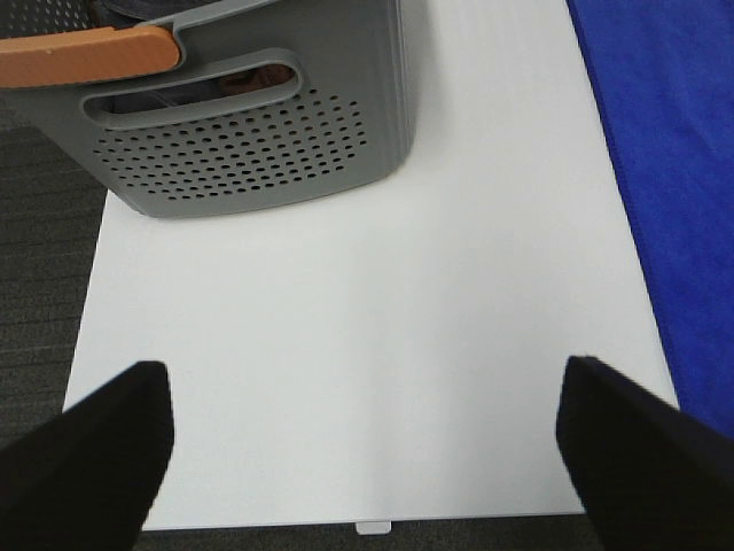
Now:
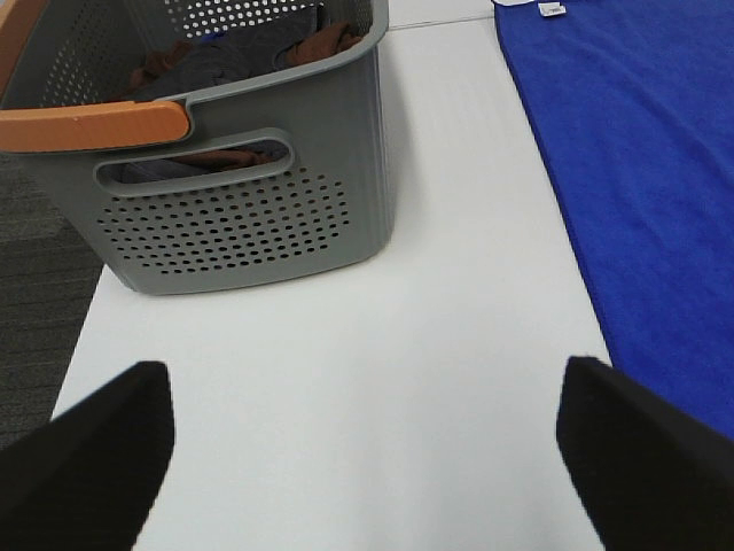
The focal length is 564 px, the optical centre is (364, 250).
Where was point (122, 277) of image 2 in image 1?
[128, 202]
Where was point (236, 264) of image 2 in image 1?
[247, 189]
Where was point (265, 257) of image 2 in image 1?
[277, 181]
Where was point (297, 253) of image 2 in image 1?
[311, 175]
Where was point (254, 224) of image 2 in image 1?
[262, 149]
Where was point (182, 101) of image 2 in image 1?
[169, 26]
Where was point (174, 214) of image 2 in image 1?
[175, 142]
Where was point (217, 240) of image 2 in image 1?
[224, 166]
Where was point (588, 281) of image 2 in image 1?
[626, 198]
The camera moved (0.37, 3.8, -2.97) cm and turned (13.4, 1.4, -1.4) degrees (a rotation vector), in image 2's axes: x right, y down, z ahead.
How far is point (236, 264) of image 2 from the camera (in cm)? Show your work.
Same point in image 1: (247, 189)
Lens distortion: small
Corrected for the turn = (247, 189) rotated by (-13.4, -1.4, 1.4) degrees = (232, 318)
Parallax in y = 318 - 264 = 54 px
Pixels from centre = 318 - 250 = 68 px
Depth = (focal length * move down - pixels from centre * move ahead) / parallax = (564 * 3.8 - 68 * (-2.97)) / 54 = (2143.2 - (-201.96)) / 54 = 2345.16 / 54 = 43.4 cm
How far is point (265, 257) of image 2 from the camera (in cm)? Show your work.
Same point in image 1: (277, 181)
Lens distortion: small
Corrected for the turn = (277, 181) rotated by (-13.4, -1.4, 1.4) degrees = (263, 311)
Parallax in y = 311 - 257 = 54 px
Pixels from centre = 311 - 250 = 61 px
Depth = (focal length * move down - pixels from centre * move ahead) / parallax = (564 * 3.8 - 61 * (-2.97)) / 54 = (2143.2 - (-181.17)) / 54 = 2324.37 / 54 = 43.0 cm
